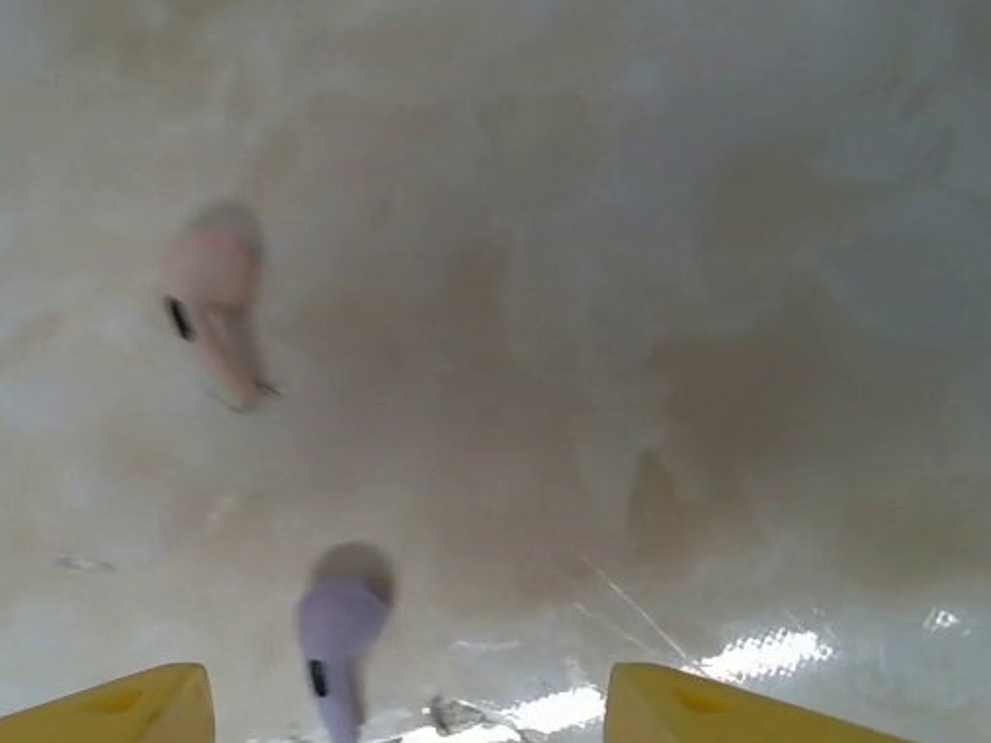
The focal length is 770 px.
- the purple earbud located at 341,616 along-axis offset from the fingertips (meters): 0.04
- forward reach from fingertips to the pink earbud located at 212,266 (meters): 0.06
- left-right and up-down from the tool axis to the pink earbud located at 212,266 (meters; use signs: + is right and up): [-0.03, 0.04]
